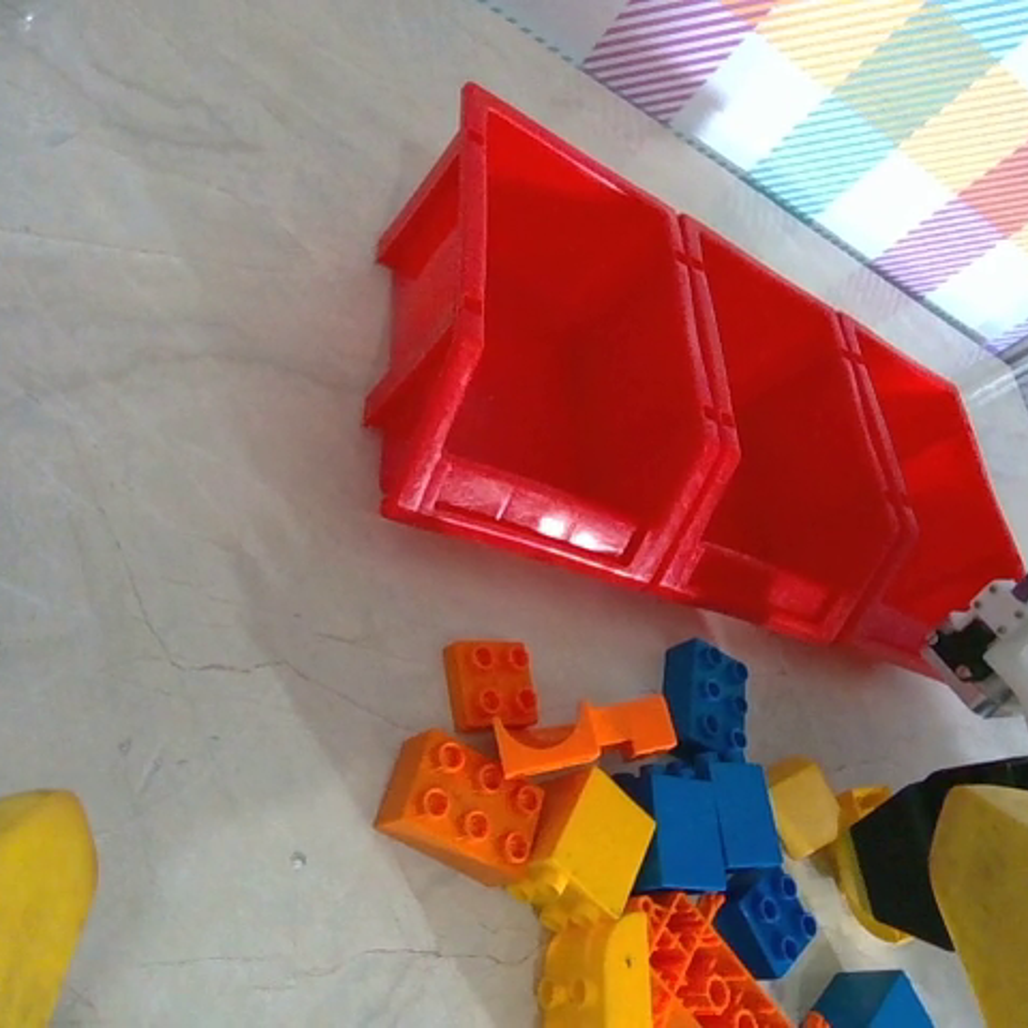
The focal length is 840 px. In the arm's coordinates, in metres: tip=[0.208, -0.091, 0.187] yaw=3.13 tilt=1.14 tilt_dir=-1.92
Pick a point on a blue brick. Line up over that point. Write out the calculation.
Blue brick: pixel (703, 679)
Spot straight below the gripper: (107, 959)
Gap right in the picture: about 0.212 m
Gap up in the picture: about 0.115 m
Picture right, in the arm's axes = (cos(yaw), sin(yaw)) = (cos(3.13), sin(3.13)) = (-1.000, 0.012)
Picture up, in the arm's axes = (-sin(yaw), cos(yaw)) = (-0.012, -1.000)
Move = gap right * picture right + gap up * picture up = 0.212 * (-1.000, 0.012) + 0.115 * (-0.012, -1.000) = (-0.213, -0.112) m
Goal = tip + move = (0.208, -0.091) + (-0.213, -0.112) = (-0.005, -0.203) m
Length of the move = sqrt((-0.213)^2 + (-0.112)^2) = 0.241 m
Lined up to begin with (within 0.02 m)? 0.241 >= 0.02, so no
